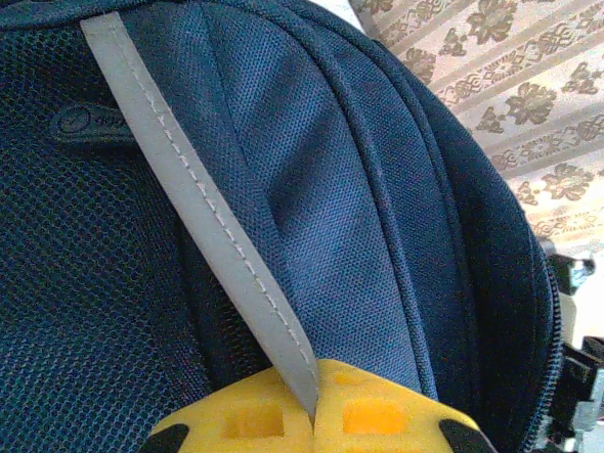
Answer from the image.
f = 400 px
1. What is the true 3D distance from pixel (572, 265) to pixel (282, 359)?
around 24.6 cm
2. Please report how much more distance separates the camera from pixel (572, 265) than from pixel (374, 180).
around 12.4 cm
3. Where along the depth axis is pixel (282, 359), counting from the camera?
around 6.9 cm
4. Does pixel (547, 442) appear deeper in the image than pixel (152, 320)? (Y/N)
Y
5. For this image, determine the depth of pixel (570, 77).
around 56.5 cm
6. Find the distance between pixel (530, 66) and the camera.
around 58.9 cm
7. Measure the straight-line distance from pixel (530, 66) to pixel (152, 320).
around 67.7 cm
